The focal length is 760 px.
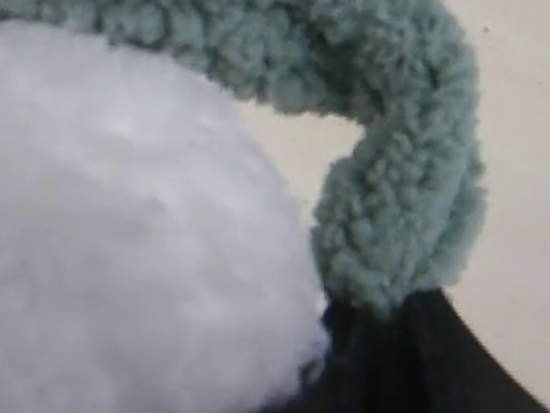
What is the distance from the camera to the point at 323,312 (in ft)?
0.348

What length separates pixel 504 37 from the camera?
38.3 cm

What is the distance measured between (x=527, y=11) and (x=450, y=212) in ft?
1.028

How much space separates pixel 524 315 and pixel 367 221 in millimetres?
290

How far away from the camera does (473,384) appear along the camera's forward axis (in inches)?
3.29

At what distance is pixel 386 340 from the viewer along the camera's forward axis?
109 millimetres

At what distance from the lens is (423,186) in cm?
11.6

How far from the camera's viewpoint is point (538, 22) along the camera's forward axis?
397mm

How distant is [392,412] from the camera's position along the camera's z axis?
111mm

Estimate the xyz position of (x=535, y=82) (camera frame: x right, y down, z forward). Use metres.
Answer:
(0.140, -0.067, 0.393)

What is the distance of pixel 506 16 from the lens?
385 mm

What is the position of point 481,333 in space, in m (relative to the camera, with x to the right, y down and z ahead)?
(0.100, 0.062, 0.362)

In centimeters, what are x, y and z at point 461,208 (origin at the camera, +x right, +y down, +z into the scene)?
(3.0, 0.0, 11.9)

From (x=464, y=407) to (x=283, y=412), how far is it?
0.062ft

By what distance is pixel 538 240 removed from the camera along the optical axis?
0.386m
